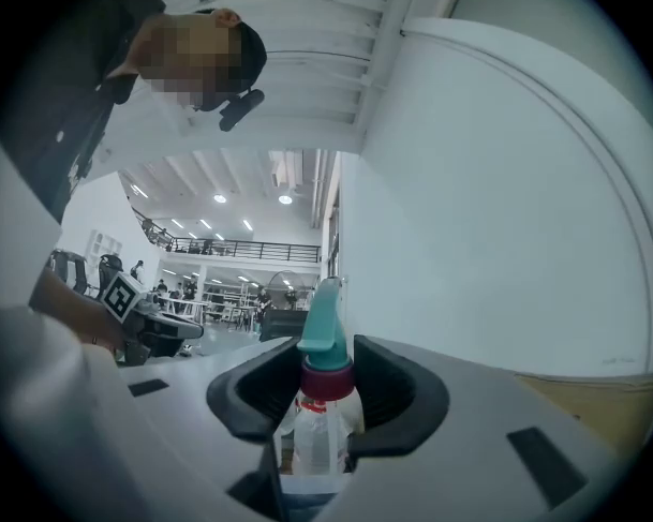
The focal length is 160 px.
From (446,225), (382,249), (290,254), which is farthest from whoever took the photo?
(290,254)

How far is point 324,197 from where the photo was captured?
5.506m

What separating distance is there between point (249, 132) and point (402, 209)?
1612 mm

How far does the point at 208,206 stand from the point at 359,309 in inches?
288.05

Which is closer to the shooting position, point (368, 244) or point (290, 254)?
point (368, 244)

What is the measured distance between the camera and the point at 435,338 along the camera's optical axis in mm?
466

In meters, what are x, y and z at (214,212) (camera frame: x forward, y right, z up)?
(5.846, -4.626, 1.966)

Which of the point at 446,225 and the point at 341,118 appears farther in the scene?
the point at 341,118

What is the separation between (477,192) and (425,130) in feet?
1.395

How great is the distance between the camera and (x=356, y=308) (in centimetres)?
142.2

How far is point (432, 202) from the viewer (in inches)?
20.83

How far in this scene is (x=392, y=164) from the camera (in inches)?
33.07

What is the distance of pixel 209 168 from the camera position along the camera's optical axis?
14.640 ft

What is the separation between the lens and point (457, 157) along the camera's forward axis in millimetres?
386

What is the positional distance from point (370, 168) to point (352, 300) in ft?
4.044

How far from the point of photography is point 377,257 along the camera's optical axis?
103.8 centimetres

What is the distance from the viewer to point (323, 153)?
3715 millimetres

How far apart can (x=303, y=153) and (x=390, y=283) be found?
480.2cm

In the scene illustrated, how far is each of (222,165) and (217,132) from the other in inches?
178.77

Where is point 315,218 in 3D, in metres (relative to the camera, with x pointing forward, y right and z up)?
(6.641, -0.453, 1.791)

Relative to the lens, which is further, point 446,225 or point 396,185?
point 396,185

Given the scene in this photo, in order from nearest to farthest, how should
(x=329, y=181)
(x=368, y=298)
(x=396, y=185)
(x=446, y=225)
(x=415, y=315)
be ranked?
(x=446, y=225)
(x=415, y=315)
(x=396, y=185)
(x=368, y=298)
(x=329, y=181)

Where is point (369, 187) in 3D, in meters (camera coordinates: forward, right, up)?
(1.257, 0.357, 0.618)
